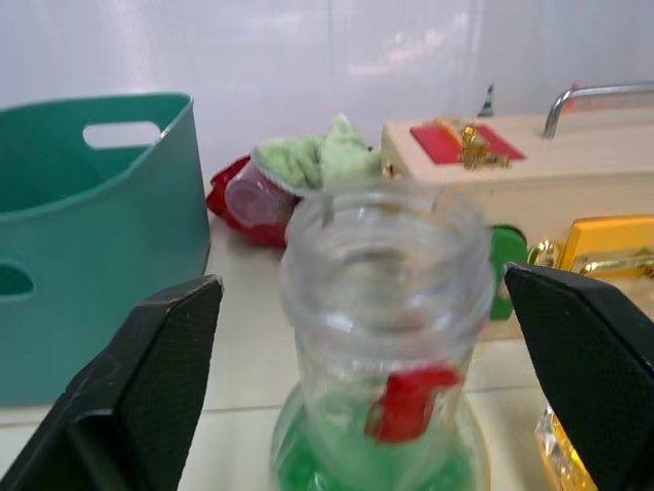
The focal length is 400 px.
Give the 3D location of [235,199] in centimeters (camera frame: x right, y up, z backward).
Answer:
(-8.8, 4.3, -39.1)

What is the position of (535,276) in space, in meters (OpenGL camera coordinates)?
(0.046, -0.007, -0.088)

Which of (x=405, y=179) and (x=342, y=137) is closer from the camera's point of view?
(x=405, y=179)

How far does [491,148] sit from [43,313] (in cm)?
28.3

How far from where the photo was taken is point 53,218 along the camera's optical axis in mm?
189

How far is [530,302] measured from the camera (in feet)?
0.296

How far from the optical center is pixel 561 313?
0.078 meters

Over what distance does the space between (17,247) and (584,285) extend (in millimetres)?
226

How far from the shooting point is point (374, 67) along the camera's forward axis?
55.4 centimetres

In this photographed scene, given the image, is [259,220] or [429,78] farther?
[429,78]

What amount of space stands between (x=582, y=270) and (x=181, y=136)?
288 mm

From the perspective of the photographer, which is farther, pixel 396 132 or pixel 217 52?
pixel 217 52

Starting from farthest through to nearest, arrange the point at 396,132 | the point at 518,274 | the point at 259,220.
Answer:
1. the point at 259,220
2. the point at 396,132
3. the point at 518,274

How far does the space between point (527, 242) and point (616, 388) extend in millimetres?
204

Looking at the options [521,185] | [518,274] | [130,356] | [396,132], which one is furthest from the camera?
[396,132]

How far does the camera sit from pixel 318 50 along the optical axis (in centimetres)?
54.1

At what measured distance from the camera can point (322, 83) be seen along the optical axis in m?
0.561

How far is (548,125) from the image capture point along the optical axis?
271mm

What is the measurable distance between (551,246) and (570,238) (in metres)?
0.012

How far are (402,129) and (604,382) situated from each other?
263 millimetres

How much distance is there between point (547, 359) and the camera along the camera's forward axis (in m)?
0.083

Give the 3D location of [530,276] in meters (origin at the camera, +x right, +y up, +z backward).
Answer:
(0.046, -0.007, -0.090)

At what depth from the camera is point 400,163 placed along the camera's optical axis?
10.41 inches
